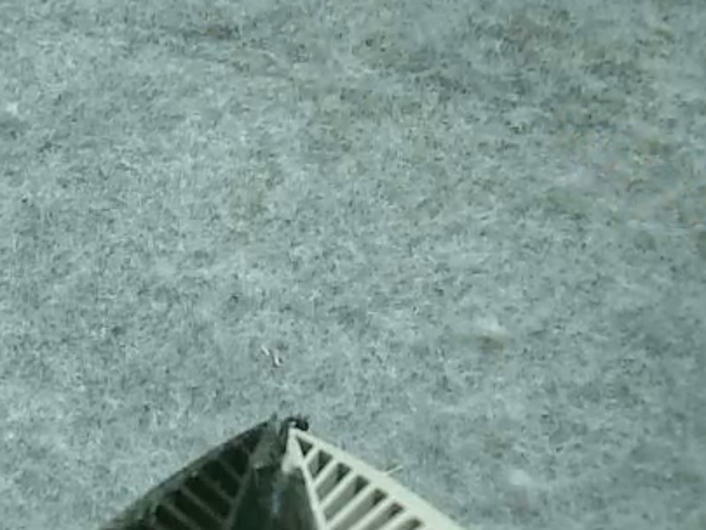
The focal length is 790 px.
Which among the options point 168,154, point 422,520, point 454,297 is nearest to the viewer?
point 422,520

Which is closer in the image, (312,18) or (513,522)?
(513,522)

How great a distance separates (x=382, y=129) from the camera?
0.188 m

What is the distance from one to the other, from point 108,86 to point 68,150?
20 millimetres

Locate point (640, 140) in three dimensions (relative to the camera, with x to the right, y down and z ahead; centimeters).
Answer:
(6.3, -2.7, 17.9)

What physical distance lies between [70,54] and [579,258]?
5.46 inches

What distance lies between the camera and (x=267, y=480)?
112 mm

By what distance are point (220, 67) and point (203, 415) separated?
90mm

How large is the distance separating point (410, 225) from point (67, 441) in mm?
88

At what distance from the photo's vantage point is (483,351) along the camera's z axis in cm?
16.2

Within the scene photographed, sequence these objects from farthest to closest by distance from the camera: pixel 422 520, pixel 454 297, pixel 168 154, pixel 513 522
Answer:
pixel 168 154
pixel 454 297
pixel 513 522
pixel 422 520

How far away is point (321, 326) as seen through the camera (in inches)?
6.63

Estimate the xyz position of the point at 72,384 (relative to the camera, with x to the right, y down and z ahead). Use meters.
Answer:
(-0.062, 0.026, 0.169)

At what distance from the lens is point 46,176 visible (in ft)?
0.632

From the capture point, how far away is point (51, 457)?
0.162 m

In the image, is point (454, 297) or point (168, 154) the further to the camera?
point (168, 154)

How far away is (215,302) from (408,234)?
4.5cm

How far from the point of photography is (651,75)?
18.5 cm

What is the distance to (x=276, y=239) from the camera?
0.585 feet

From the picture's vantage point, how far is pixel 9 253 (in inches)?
7.26

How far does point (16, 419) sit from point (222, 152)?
77mm

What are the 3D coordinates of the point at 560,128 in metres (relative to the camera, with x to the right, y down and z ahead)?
(0.046, -0.031, 0.182)
